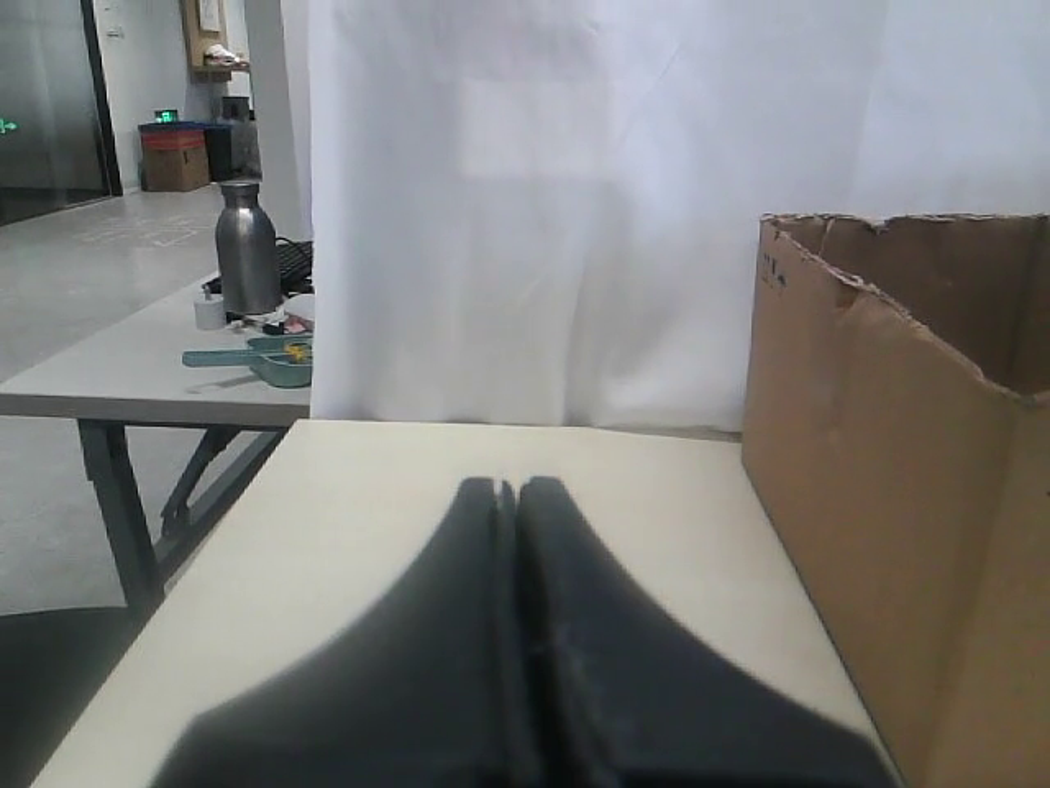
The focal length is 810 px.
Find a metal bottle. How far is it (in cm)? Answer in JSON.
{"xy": [246, 237], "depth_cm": 88.3}
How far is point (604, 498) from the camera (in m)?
0.594
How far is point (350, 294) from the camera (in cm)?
64.0
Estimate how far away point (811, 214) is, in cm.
63.2
